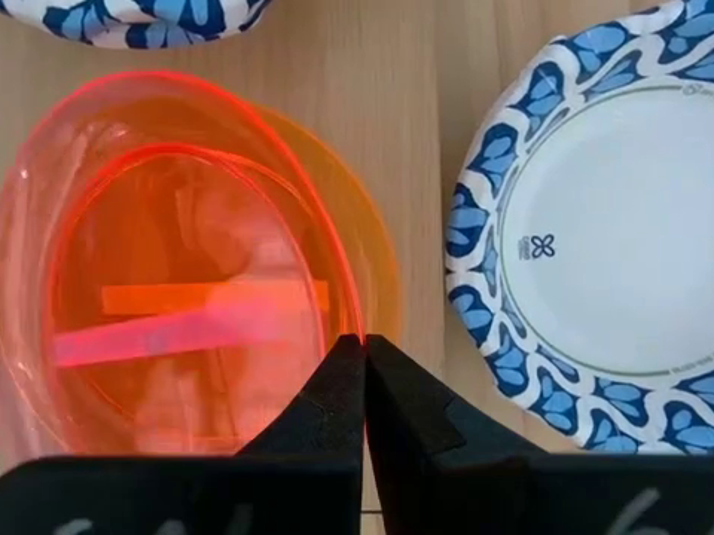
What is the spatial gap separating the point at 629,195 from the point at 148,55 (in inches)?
8.32

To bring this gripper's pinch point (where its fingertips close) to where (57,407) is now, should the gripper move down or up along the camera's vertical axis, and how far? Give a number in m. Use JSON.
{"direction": "down", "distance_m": 0.033}

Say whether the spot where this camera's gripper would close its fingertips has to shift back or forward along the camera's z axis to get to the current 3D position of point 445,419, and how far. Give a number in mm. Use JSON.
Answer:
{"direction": "back", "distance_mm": 41}

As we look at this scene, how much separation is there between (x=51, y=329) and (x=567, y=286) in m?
0.221

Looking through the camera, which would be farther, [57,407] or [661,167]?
[661,167]

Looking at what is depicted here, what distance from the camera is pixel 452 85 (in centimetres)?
22.1

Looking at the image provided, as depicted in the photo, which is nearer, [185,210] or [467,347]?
[185,210]

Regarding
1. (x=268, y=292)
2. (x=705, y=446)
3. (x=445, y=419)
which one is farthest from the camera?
(x=705, y=446)

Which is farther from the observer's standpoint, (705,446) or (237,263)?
(705,446)

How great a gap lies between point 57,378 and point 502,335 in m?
0.173

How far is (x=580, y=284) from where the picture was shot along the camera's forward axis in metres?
0.232

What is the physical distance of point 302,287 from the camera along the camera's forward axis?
0.155 metres

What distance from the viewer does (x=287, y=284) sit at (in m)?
0.155

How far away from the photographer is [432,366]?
0.195 meters

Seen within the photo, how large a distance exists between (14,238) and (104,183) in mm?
42

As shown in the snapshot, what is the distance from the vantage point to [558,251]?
230 millimetres

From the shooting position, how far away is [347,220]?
0.580 ft

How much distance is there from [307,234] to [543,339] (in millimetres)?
135

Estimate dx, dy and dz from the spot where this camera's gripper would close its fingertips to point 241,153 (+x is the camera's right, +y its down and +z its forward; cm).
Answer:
(-4.0, -5.6, 4.6)

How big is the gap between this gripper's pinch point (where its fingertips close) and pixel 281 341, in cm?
5.6

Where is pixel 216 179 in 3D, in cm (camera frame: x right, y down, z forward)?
(-4.7, -3.0, 15.9)

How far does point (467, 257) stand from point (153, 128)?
122 millimetres

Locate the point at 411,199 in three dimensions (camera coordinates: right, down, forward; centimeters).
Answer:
(2.0, -2.6, 18.5)

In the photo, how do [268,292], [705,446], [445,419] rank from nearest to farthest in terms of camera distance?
[445,419]
[268,292]
[705,446]

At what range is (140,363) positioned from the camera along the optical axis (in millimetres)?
170

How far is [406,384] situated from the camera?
8.1 centimetres

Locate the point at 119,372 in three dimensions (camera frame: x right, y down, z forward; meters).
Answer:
(-0.087, 0.039, 0.171)
